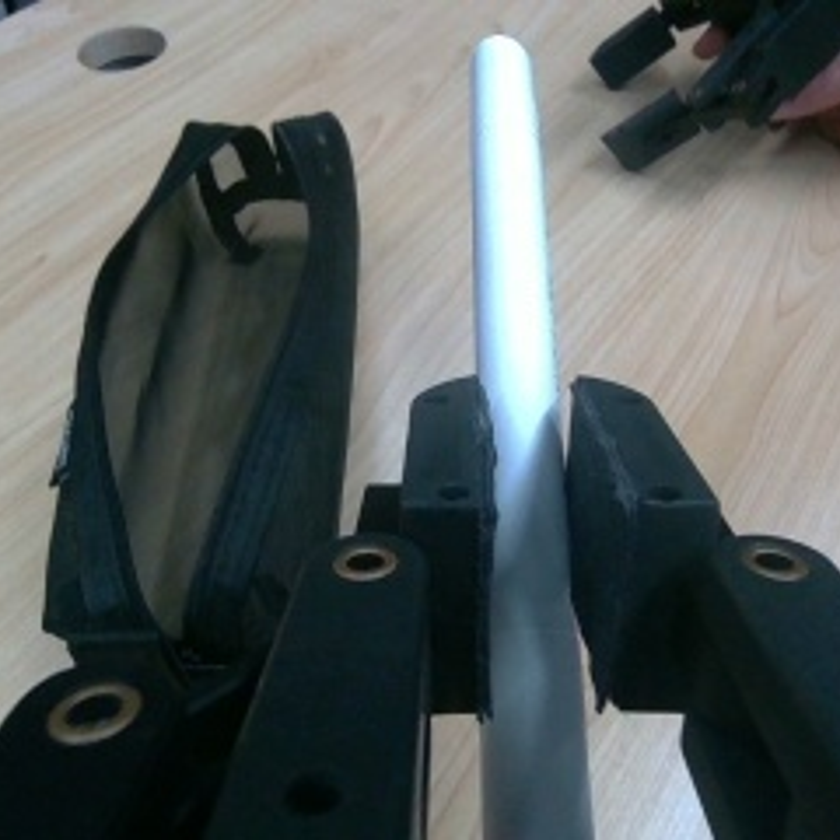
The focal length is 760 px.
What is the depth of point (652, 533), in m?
0.08
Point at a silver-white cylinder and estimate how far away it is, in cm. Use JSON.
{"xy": [533, 757], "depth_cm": 8.7}
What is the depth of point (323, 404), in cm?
20.8
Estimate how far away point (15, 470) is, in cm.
27.1
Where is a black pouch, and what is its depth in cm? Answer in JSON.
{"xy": [204, 435], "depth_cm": 28.0}
